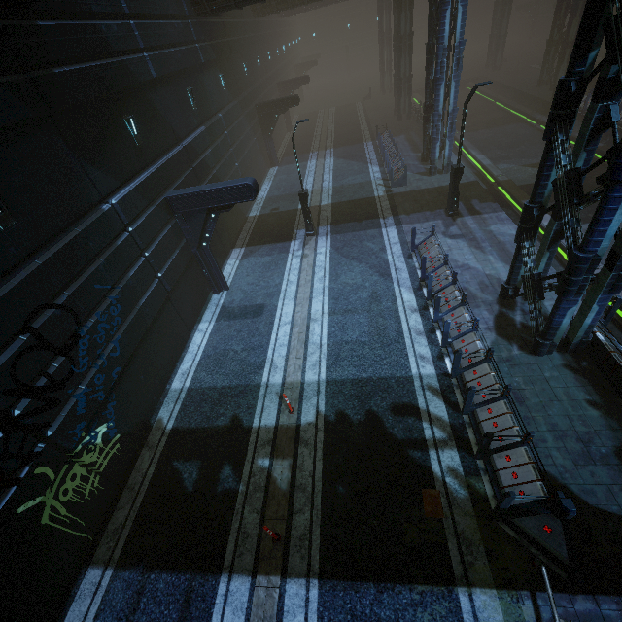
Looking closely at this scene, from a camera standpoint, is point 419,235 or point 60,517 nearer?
point 60,517

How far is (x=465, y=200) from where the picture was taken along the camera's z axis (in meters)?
17.3

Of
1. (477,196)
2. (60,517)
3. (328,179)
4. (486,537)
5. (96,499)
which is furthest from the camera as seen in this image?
(328,179)

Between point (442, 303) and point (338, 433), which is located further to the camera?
point (442, 303)

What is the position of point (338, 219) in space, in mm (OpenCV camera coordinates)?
(1653, -5482, 18562)

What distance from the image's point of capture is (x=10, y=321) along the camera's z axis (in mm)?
6453

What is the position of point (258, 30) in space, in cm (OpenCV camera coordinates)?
(-484, -2561, 2841)

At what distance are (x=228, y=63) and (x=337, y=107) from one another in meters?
25.7

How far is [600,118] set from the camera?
745 cm

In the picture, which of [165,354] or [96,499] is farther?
[165,354]

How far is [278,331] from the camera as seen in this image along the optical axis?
12.5 metres

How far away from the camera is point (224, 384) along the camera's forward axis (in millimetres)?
11062

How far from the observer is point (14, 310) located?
6.54 metres

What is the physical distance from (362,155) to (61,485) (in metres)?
27.3

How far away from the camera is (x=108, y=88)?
9742 millimetres

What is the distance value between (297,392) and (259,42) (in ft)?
108

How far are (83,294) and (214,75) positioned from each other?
665 inches

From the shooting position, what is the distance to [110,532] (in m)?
8.17

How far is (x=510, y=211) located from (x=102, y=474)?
71.3ft

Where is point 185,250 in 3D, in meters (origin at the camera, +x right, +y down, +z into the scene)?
(-5.32, -2.57, 13.14)

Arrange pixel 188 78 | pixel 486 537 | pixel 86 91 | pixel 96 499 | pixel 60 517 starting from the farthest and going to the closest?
pixel 188 78, pixel 86 91, pixel 96 499, pixel 60 517, pixel 486 537

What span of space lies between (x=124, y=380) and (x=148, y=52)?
12.4 meters

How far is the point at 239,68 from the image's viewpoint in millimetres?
22969
